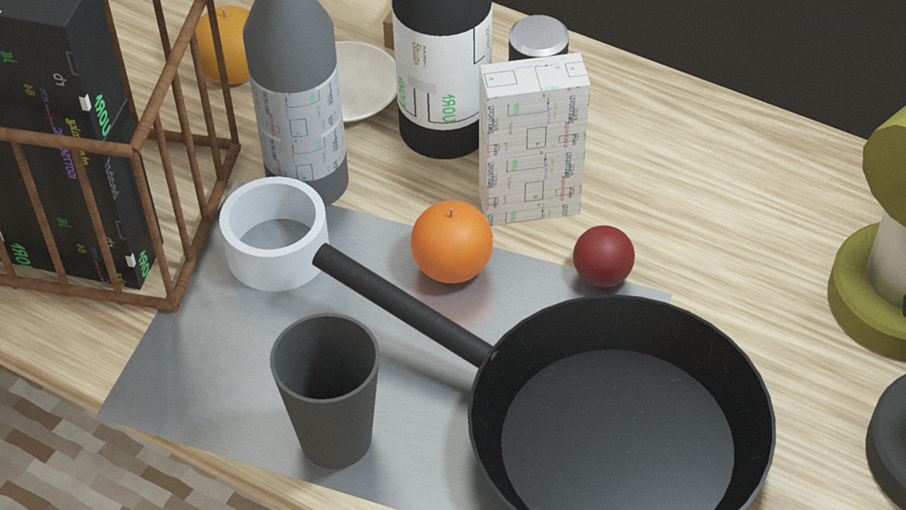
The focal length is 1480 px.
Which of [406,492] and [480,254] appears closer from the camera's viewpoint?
[406,492]

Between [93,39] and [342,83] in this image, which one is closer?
[93,39]

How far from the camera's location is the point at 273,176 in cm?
133.5

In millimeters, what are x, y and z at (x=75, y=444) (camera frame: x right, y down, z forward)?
(-583, 292, 2289)

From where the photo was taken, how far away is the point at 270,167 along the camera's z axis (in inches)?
52.31

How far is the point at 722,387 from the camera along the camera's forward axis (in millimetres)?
1209

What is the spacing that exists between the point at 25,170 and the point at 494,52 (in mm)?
511

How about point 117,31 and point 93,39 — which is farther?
point 117,31

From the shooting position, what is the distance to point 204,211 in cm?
132.5

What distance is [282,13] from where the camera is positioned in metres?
1.193

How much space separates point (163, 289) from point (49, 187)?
14.3 cm

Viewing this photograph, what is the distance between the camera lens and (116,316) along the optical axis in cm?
128.2

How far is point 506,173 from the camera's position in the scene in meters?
1.290

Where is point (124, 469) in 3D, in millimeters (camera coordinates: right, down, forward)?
(-501, 326, 2260)

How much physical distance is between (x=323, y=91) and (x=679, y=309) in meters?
0.350

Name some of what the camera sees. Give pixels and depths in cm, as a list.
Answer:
- ball [604, 256]: 125.6 cm
- pan [601, 401]: 121.5 cm

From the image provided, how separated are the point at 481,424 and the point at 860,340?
0.335 metres

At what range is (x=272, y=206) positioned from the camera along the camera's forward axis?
1.336m
